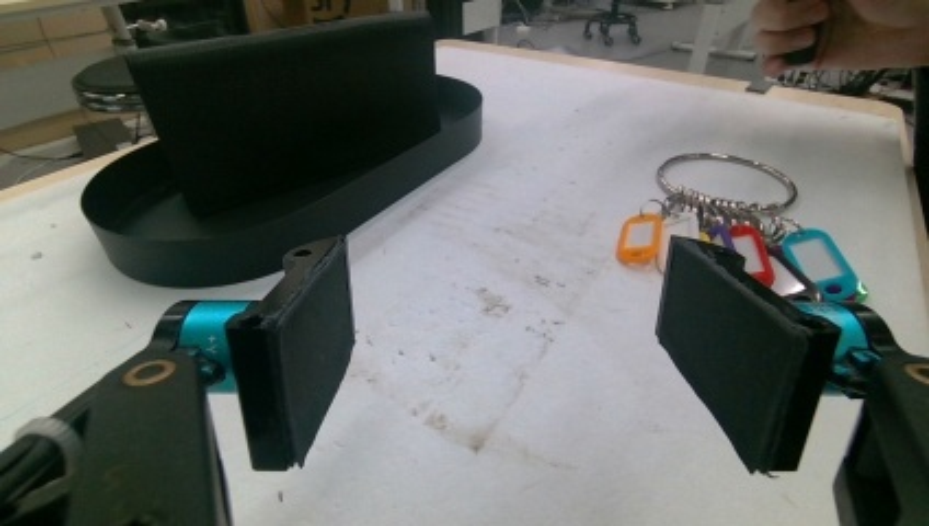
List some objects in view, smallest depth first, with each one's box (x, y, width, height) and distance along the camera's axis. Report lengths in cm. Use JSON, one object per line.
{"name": "key ring with colorful tags", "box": [616, 153, 249, 147], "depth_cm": 24.4}
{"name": "black oval tray", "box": [81, 77, 401, 210], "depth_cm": 30.1}
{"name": "black round stool", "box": [72, 55, 73, 57], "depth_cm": 94.7}
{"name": "cardboard box", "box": [39, 9, 68, 30], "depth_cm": 158.1}
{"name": "cardboard box", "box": [50, 33, 62, 24], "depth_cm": 161.1}
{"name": "office chair", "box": [583, 0, 59, 46], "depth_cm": 352.1}

